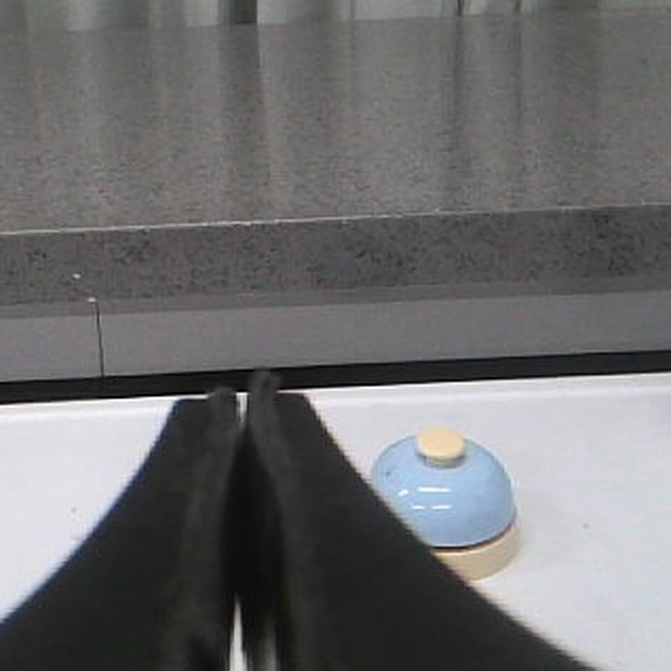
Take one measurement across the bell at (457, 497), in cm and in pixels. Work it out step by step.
Real size ≈ 5.6 cm
Edges: (399, 439), (502, 542)
Apparent size = √((502 − 399)² + (542 − 439)²) = 146 px
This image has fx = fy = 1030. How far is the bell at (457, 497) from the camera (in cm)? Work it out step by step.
Depth = focal length × real size ÷ apparent size = 1030 × 5.6 ÷ 146 = 39.5 cm
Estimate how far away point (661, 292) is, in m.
0.546
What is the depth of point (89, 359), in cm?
54.9
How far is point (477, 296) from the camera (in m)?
0.535
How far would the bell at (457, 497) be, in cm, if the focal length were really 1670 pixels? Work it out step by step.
Depth = focal length × real size ÷ apparent size = 1670 × 5.6 ÷ 146 = 64.1 cm
